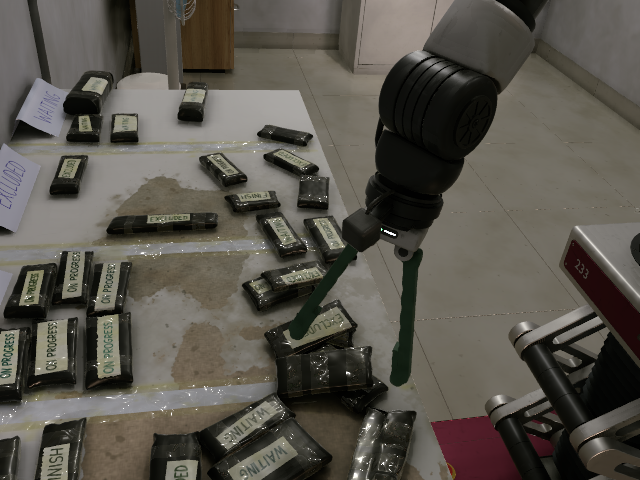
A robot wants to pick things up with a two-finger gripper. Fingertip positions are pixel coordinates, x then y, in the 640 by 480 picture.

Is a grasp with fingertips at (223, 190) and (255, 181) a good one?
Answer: No

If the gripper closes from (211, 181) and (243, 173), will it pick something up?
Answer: Yes

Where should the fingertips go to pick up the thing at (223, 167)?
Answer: [[206, 180], [250, 176]]

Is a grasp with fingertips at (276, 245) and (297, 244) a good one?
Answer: No

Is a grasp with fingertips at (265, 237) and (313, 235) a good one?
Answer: No

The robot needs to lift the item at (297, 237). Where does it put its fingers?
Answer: [[261, 239], [298, 232]]

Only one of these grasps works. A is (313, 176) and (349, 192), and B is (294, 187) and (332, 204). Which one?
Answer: B

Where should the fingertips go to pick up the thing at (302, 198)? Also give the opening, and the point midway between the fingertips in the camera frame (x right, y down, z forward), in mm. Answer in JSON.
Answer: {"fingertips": [[293, 193], [332, 196]], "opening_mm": 71, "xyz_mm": [-12, -79, 1087]}

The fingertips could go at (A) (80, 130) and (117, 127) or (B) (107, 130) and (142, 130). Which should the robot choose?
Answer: B

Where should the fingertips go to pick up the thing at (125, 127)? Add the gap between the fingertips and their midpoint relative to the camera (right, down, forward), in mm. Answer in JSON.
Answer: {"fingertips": [[107, 131], [143, 130]], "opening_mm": 71, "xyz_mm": [-392, -220, 1235]}

